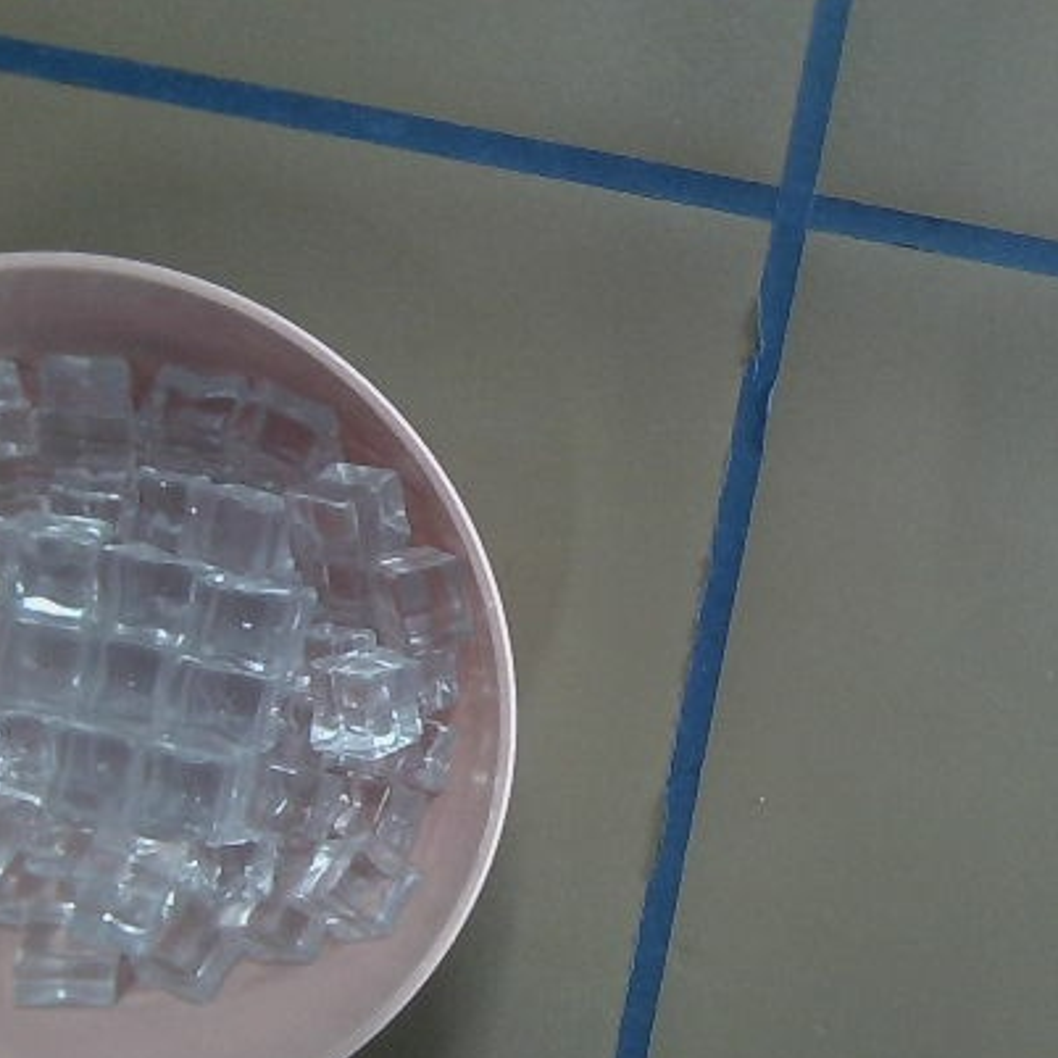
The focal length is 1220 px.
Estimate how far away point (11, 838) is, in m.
0.321
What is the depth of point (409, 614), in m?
0.325
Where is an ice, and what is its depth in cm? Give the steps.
Pixel: (361, 688)
Opposite edges: (365, 651), (365, 759)
Size in pixels = 759 - 651 = 108 px
Real size ≈ 2.9 cm
Depth = focal length * real size / size in pixels = 1220 * 2.9 / 108 = 32.8 cm
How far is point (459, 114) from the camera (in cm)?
35.6
